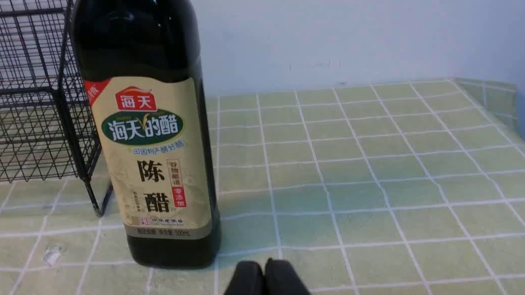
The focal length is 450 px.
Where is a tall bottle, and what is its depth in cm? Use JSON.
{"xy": [134, 29], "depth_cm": 23.7}
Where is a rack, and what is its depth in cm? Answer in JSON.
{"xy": [7, 126], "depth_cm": 54.2}
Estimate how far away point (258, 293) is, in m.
0.097
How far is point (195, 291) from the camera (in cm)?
32.5
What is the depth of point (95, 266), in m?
0.350
